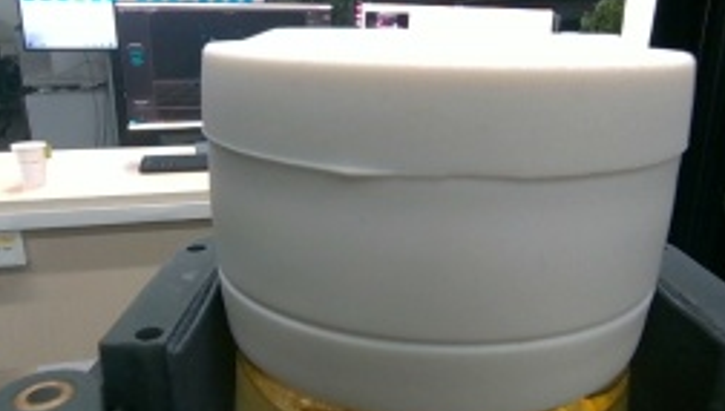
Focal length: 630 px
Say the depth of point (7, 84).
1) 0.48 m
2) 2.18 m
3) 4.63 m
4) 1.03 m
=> 3
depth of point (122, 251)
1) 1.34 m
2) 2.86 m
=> 1
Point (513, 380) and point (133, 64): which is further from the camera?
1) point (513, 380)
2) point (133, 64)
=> 2
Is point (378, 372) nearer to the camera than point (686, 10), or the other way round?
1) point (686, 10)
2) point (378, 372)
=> 2
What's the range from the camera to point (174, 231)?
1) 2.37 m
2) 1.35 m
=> 2
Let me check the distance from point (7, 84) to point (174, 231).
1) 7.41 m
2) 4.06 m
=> 2
